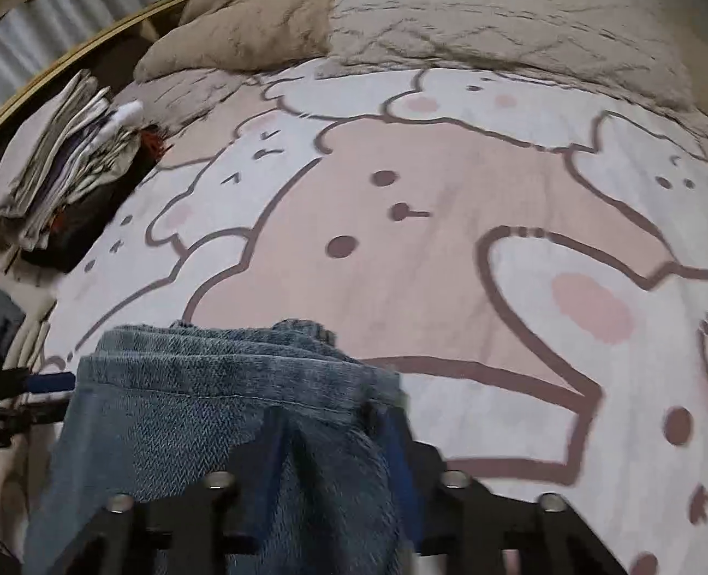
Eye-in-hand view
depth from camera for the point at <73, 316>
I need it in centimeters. 30cm
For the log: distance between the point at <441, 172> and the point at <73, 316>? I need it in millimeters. 436mm
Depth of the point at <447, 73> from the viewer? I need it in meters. 0.42m
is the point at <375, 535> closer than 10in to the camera yes
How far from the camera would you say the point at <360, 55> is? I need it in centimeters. 47cm
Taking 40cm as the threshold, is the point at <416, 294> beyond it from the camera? no
